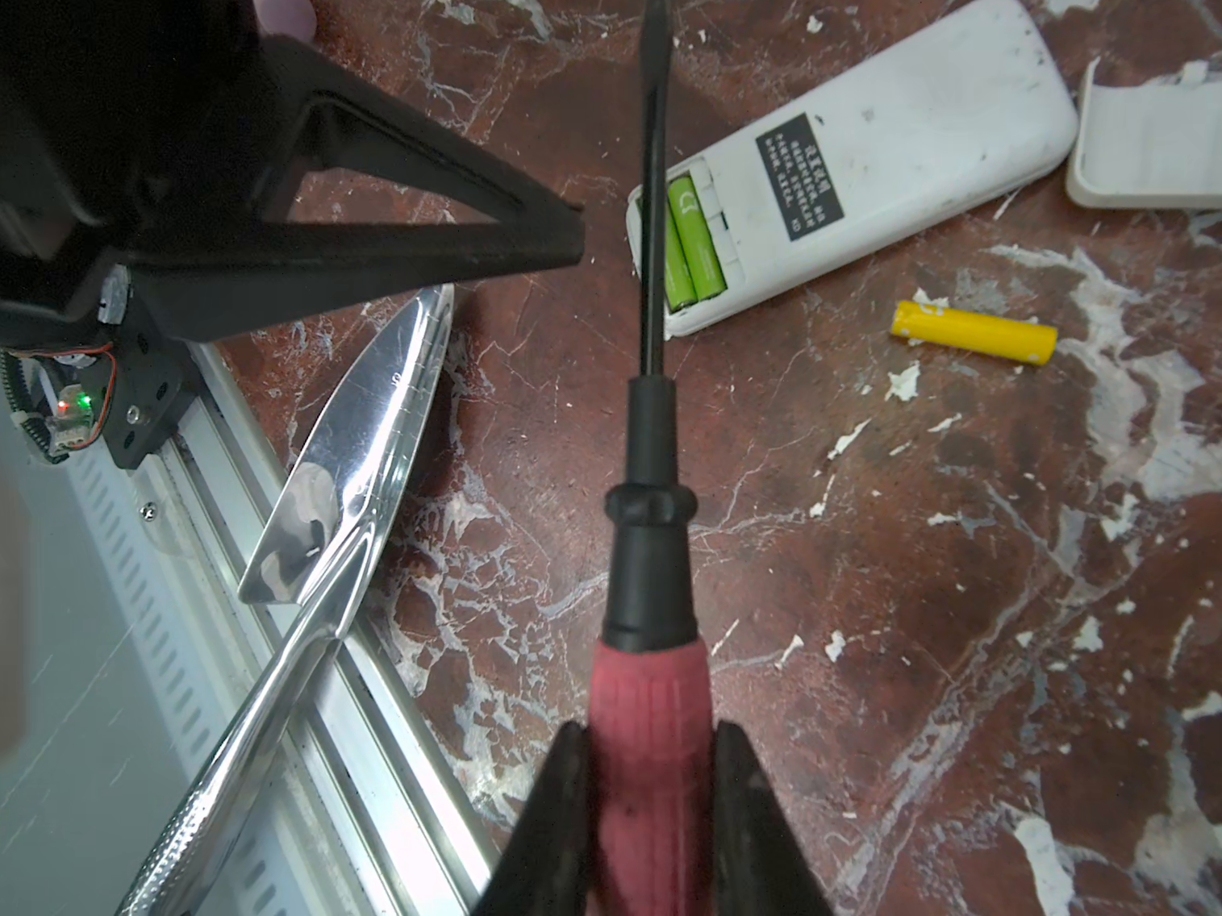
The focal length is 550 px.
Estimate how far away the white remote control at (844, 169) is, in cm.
17.4
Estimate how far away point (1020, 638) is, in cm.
15.8
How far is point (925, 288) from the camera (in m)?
0.177
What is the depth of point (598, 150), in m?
0.226
